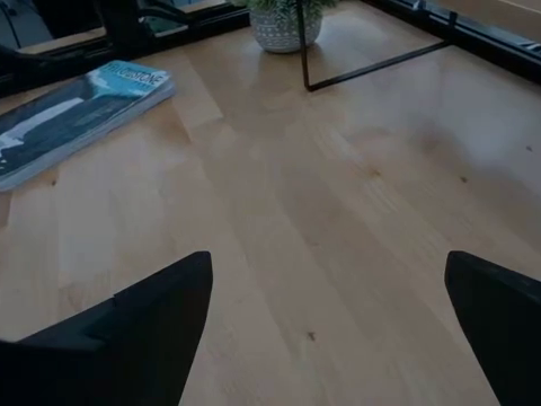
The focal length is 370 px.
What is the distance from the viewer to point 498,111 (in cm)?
33.6

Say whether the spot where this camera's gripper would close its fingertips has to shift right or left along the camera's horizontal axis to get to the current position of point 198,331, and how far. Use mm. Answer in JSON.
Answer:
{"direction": "left", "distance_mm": 37}

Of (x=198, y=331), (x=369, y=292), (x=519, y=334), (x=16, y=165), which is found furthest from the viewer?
(x=16, y=165)

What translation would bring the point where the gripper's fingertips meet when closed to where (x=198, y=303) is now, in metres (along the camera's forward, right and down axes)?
(-0.012, -0.036, 0.007)

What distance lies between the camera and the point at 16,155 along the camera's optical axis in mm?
386

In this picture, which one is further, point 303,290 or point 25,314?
point 25,314

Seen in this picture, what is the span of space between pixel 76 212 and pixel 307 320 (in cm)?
22.6

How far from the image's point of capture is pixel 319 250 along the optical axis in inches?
10.10

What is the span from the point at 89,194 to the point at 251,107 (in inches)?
7.26

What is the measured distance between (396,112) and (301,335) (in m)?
0.25

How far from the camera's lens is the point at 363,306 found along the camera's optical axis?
0.22 m

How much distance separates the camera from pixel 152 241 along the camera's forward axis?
28.8cm

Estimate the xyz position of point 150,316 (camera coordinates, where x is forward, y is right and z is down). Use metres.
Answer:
(0.071, -0.023, 0.022)

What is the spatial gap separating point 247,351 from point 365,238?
4.37 inches

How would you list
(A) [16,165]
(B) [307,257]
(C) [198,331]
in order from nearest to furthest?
(C) [198,331] → (B) [307,257] → (A) [16,165]

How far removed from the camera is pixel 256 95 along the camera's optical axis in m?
0.42

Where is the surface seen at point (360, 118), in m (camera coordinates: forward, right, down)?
(0.360, 0.090, -0.084)

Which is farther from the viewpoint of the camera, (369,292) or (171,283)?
(369,292)

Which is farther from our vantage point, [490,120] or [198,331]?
[490,120]

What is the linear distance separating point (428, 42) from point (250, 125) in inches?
10.54

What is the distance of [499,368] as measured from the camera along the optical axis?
0.08m

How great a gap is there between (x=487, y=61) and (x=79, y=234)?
456mm

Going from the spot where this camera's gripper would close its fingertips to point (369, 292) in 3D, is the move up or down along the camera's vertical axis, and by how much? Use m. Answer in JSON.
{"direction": "down", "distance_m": 0.038}

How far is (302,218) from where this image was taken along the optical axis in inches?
11.04

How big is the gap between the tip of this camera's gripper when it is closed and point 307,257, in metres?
0.15

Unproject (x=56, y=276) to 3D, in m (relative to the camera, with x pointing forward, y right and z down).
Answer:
(0.279, -0.157, 0.055)

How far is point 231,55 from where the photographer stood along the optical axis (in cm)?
50.7
